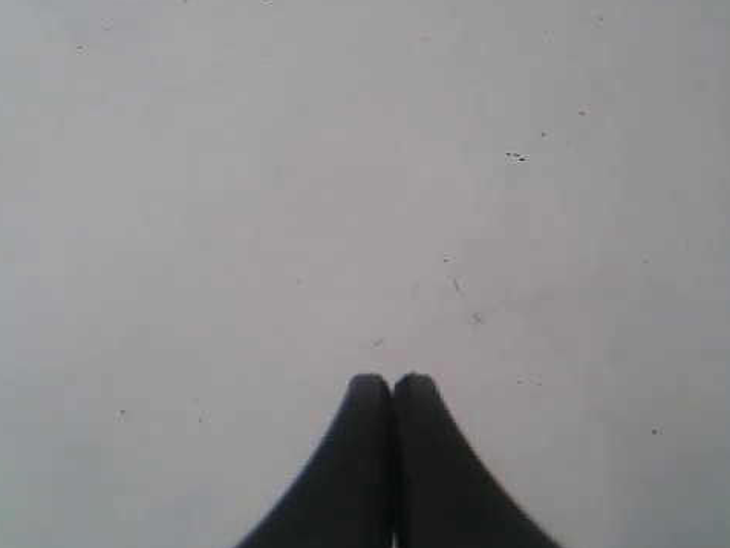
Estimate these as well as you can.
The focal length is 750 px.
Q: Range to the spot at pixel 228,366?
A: That's 0.288 m.
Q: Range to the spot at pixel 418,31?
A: That's 0.390 m.
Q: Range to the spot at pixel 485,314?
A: That's 0.275 m.
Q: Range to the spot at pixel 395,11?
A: That's 0.406 m.
